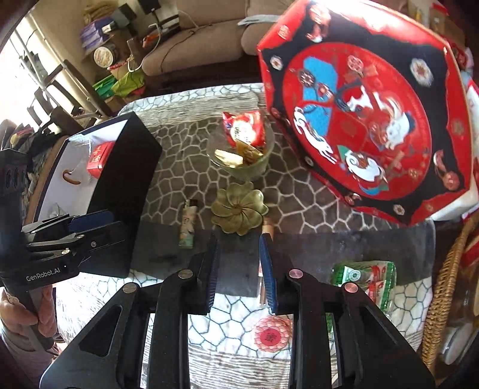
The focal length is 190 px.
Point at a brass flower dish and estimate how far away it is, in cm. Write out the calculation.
Position in the image: (239, 206)
Edges: (211, 222), (263, 196)
Apparent size = sqrt((263 - 211)^2 + (222 - 196)^2) = 58 px
Actual size: about 9.0 cm
Depth = focal length * actual size / apparent size = 190 * 9.0 / 58 = 29.5 cm
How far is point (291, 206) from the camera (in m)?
0.277
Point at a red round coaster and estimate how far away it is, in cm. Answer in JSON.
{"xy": [271, 334], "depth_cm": 17.1}
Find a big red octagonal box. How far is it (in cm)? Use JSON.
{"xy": [365, 120], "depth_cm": 12.9}
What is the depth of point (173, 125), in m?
0.414
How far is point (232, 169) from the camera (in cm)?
25.3
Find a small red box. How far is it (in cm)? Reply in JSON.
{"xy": [100, 159], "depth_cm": 32.3}
